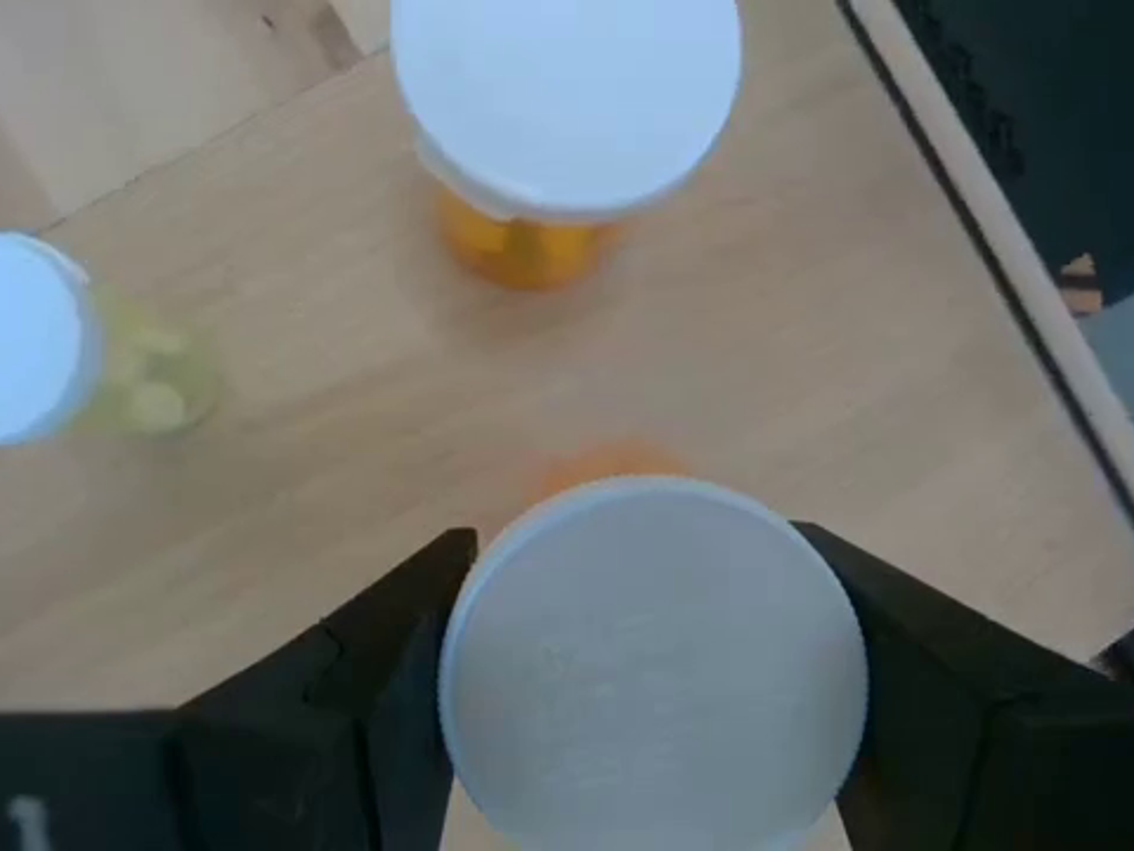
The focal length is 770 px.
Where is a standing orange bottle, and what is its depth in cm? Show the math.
Location: (563, 119)
Endpoints: (416, 145), (714, 145)
Apparent size = 714 - 416 = 298 px
Physical size ~ 4.1 cm
Depth = focal length * physical size / apparent size = 770 * 4.1 / 298 = 10.6 cm
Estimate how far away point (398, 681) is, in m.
0.07
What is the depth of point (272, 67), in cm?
21.0
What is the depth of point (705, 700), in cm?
8.6
